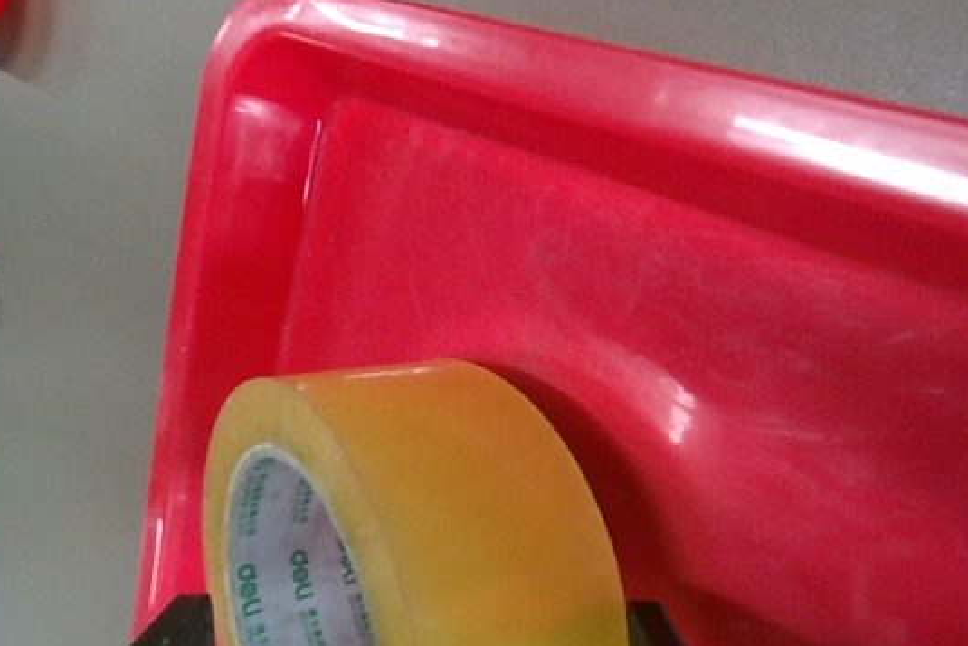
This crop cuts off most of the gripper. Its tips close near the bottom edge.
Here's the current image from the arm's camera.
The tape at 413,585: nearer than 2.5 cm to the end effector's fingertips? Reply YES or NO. NO
